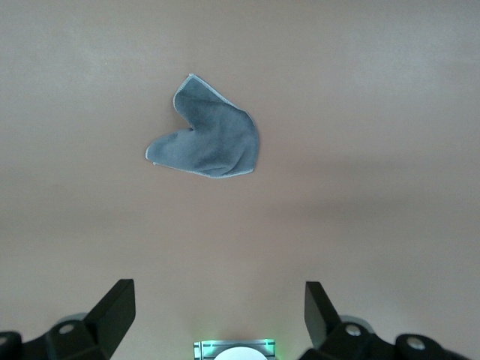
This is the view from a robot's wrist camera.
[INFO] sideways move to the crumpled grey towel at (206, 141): 5 centimetres to the left
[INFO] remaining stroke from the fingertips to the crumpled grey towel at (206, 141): 39 centimetres
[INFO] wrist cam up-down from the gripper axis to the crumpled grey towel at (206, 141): 9 centimetres up
